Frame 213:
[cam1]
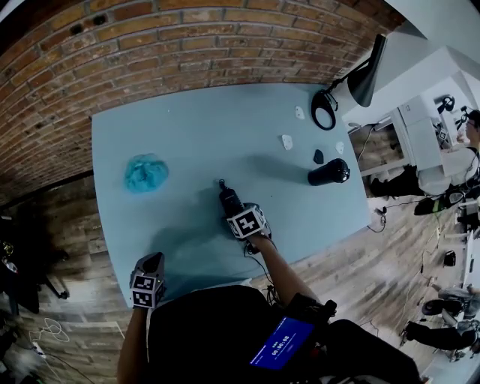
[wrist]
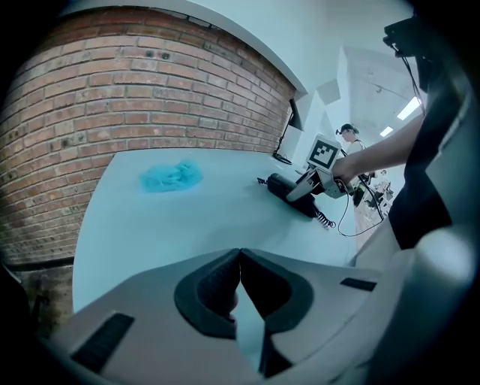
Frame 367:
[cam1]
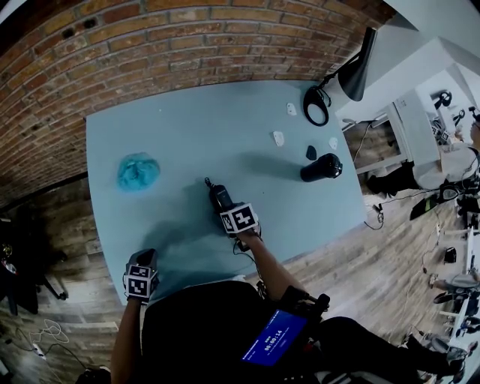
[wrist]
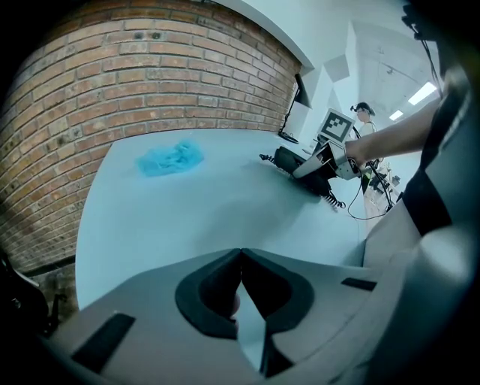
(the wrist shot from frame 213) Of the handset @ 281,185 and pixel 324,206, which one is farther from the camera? I think pixel 324,206.
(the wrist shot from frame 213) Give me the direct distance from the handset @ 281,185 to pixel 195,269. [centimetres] I'd say 31.5 cm.
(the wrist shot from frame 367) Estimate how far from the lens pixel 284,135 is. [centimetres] I'd estimate 81.8 cm.
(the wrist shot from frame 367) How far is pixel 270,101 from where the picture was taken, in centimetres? Depth: 72.1 cm.
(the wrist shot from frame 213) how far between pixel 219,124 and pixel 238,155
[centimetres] Roughly 22.3 cm in a straight line.
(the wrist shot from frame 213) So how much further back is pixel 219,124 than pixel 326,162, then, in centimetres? Approximately 40.7 cm.
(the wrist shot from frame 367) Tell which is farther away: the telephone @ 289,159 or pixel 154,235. the telephone @ 289,159
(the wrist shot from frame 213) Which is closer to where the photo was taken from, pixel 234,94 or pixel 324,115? Pixel 234,94 is closest.
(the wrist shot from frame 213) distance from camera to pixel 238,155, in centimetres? Approximately 66.5 cm.
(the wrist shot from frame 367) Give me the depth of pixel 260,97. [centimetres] Roughly 65.4 cm from the viewpoint.
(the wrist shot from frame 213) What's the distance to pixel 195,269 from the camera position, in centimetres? The camera is 6.6 cm from pixel 195,269.
